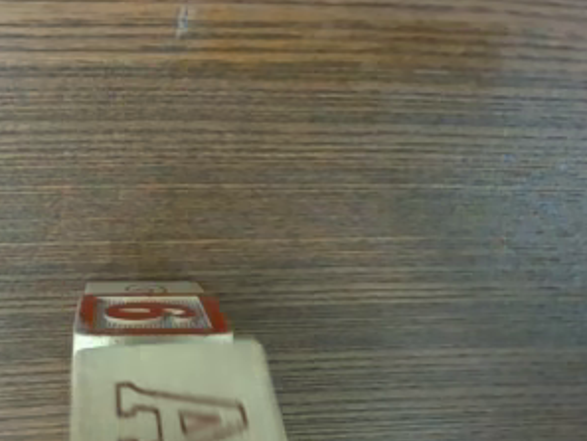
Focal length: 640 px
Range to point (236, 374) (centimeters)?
9.8 centimeters
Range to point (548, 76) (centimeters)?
19.2 centimeters
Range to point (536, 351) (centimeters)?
20.5 centimeters
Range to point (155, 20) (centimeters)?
16.1 centimeters
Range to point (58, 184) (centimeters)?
15.9 centimeters
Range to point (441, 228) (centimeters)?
19.0 centimeters
